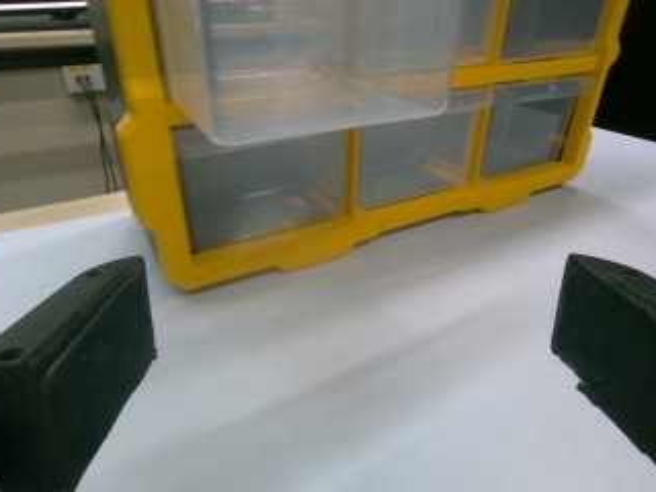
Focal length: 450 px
Camera-to-pixel (56, 214) range? Report lengths in m.
Answer: Pixel (56, 214) has a depth from the camera of 0.414 m.
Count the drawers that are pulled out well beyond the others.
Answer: One drawer is pulled out well beyond the others.
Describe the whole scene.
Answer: A yellow-framed storage unit with clear plastic drawers stands on a white surface, with one of its upper drawers pulled out. Two black gripper fingers reach in from the left and right edges. Behind it on the left, a wall socket has dark cables hanging from it.
I'd like the distance from the camera to pixel (478, 33). Report lengths in m.
Answer: The camera is separated from pixel (478, 33) by 0.316 m.
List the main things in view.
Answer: Yellow-framed drawer unit, clear drawers, white tabletop, black gripper fingers, wall socket with cables
Let me know the depth of pixel (634, 193). Report lengths in m.
Answer: The photo places pixel (634, 193) at a depth of 0.432 m.
Given the organiser @ (365, 185) and pixel (201, 271), return the one closer to the camera.
Answer: The nearer to the camera, of the organiser @ (365, 185) and pixel (201, 271), is pixel (201, 271).
